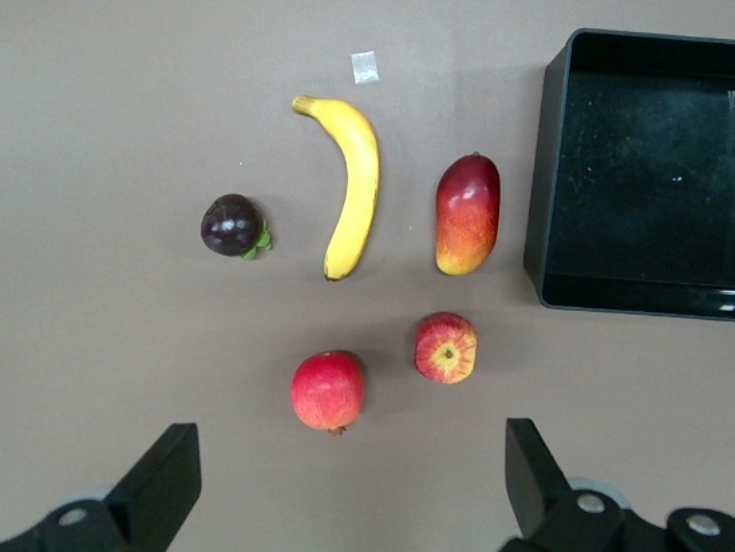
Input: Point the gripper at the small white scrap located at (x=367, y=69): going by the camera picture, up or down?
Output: Up.
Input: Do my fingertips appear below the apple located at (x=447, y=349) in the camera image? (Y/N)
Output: Y.
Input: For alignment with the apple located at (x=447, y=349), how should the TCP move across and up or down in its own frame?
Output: 0.068 m to the right / 0.079 m down.
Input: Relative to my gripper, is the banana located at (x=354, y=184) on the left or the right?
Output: Left.
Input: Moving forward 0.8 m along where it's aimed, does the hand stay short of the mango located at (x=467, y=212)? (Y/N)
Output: N.
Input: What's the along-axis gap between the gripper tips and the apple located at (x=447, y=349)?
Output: 0.343 m.
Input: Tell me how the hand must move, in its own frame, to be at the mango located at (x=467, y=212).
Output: 0.085 m to the right / 0.056 m up / 0.336 m forward.
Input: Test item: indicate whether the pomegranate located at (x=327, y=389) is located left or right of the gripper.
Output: Left.
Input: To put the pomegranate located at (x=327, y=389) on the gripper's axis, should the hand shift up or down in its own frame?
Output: Down.
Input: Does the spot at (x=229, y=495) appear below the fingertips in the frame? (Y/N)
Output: Y.
